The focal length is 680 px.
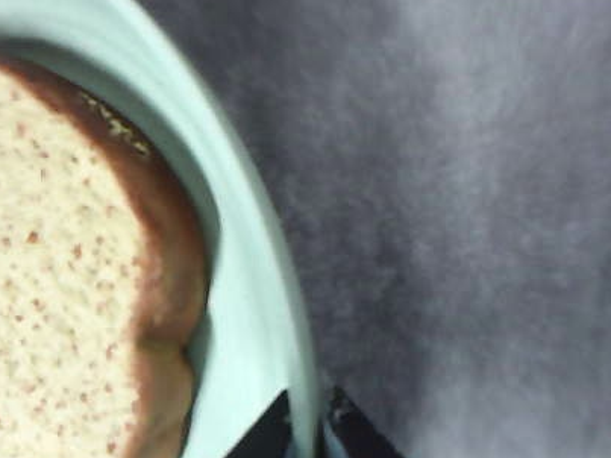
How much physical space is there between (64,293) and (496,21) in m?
0.112

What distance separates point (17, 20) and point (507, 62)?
11.3cm

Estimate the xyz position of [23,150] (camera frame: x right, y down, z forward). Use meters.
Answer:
(-0.063, -0.017, 0.156)

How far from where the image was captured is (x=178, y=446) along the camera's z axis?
0.162 metres

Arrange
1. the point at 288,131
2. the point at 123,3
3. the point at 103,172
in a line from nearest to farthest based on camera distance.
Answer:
the point at 123,3 → the point at 103,172 → the point at 288,131

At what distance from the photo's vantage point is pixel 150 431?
0.149 m

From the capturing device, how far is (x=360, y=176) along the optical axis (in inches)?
6.37

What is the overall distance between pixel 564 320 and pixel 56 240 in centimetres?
11.1

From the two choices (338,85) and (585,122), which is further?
(338,85)

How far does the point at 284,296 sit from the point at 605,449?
77mm

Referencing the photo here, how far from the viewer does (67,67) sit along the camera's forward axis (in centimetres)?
16.6

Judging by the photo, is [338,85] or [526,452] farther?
[338,85]

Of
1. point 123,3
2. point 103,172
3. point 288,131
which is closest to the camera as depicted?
point 123,3

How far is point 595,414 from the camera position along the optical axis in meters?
0.137

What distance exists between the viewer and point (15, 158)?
0.157 m

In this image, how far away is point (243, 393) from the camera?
0.505 ft

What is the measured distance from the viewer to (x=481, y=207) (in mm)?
150

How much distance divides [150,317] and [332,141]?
0.194 ft

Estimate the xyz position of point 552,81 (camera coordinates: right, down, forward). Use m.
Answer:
(0.052, -0.031, 0.146)

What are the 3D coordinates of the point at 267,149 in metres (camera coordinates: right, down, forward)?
(-0.009, -0.020, 0.172)

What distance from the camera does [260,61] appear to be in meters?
0.173
